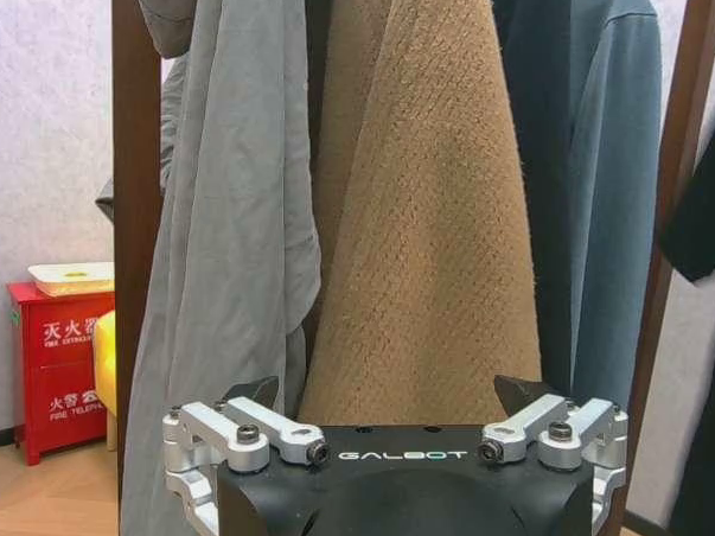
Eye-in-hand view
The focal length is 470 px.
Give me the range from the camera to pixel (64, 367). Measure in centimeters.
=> Its depth is about 152.5 centimeters.
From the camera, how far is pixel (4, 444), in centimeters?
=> The camera is 160.1 centimeters from pixel (4, 444).
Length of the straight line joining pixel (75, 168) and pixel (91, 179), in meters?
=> My estimate is 0.062 meters.
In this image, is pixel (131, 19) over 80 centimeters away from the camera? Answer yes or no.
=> no
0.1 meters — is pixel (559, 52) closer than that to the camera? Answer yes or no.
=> no
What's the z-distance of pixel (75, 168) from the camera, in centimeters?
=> Somewhere near 165.3 centimeters.
